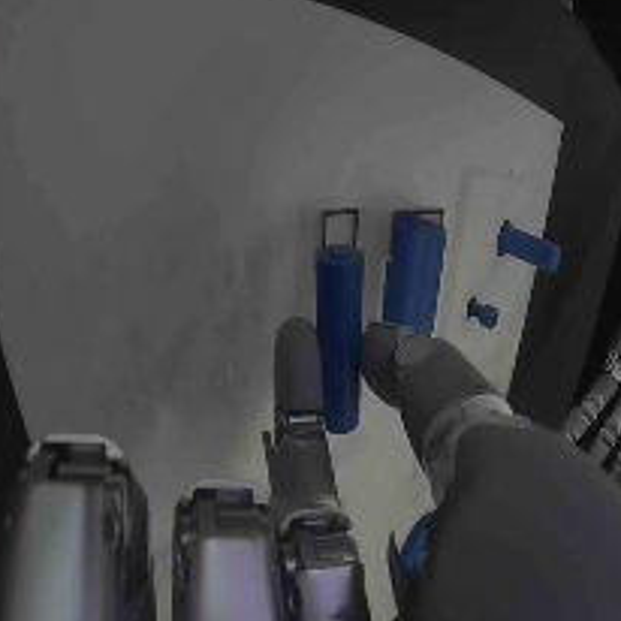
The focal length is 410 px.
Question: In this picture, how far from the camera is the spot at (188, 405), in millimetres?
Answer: approx. 151 millimetres

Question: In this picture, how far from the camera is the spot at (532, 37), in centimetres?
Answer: approx. 25.8 centimetres

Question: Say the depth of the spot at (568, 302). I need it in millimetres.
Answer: approx. 452 millimetres

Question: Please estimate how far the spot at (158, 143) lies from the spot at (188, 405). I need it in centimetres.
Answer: approx. 7.6 centimetres

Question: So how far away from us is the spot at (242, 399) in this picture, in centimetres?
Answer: approx. 16.8 centimetres

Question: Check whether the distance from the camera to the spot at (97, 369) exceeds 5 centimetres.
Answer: yes

